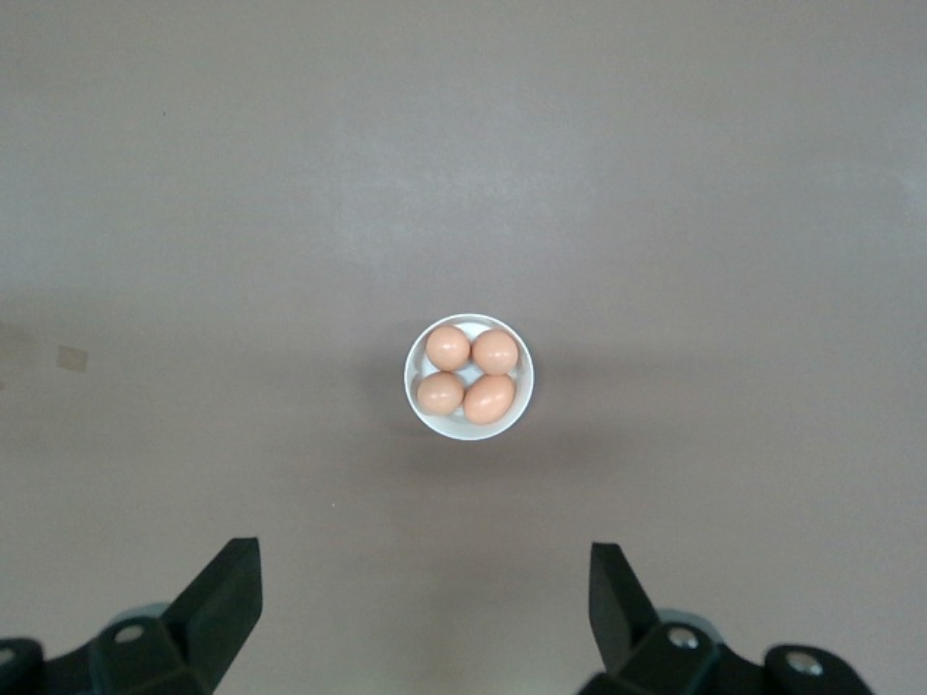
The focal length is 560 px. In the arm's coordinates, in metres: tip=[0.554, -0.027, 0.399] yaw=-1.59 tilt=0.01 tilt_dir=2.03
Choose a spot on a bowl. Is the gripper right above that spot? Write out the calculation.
Bowl: pixel (467, 377)
Spot straight below the gripper: (456, 368)
Gap right in the picture ≈ 0.009 m
Gap up in the picture ≈ -0.012 m
Picture right, in the arm's axes = (cos(yaw), sin(yaw)) = (cos(-1.59), sin(-1.59)) = (-0.019, -1.000)
Picture up, in the arm's axes = (-sin(yaw), cos(yaw)) = (1.000, -0.019)
Move = gap right × picture right + gap up × picture up = 0.009 × (-0.019, -1.000) + (-0.012) × (1.000, -0.019) = (-0.012, -0.009) m
Target = tip + move = (0.554, -0.027) + (-0.012, -0.009) = (0.542, -0.036) m
Distance to move = √((-0.012)² + (-0.009)²) = 0.015 m
Lined up (within 0.02 m)? 0.015 < 0.02, so yes
